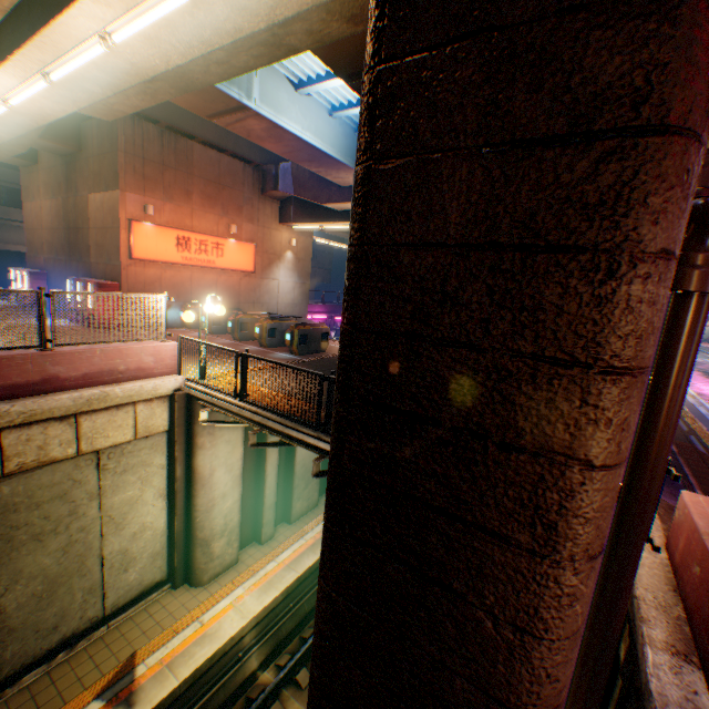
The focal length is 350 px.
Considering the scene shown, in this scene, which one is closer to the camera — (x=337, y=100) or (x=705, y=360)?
(x=337, y=100)

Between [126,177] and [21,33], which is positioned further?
[126,177]

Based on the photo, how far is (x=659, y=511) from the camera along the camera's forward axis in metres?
5.21

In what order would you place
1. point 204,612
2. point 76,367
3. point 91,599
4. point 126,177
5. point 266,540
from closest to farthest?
1. point 76,367
2. point 91,599
3. point 204,612
4. point 266,540
5. point 126,177

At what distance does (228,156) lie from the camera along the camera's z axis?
20.1 m

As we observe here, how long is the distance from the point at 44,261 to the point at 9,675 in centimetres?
2021

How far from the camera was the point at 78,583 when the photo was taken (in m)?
8.33

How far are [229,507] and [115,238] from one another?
12472 mm

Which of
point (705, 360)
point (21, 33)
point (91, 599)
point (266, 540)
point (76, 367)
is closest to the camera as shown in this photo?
point (21, 33)

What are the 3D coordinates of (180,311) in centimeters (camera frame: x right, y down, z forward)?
(-870, -213, 1767)

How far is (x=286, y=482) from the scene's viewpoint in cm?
1338

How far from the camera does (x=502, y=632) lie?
1586 millimetres

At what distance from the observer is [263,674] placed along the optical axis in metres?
9.44

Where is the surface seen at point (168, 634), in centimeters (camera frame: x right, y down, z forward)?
(-470, 708, 898)

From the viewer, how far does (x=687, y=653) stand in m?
3.01

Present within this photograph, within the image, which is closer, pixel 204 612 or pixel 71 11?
pixel 71 11

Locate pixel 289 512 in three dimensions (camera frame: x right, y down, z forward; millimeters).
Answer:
(-2459, 5991, 13453)

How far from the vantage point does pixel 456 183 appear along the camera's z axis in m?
1.50

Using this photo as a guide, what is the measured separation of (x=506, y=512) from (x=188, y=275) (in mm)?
19052

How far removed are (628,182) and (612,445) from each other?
0.95 meters

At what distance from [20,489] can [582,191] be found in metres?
10.1

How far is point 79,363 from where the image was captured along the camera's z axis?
7.70 m

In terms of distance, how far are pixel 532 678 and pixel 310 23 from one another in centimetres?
788
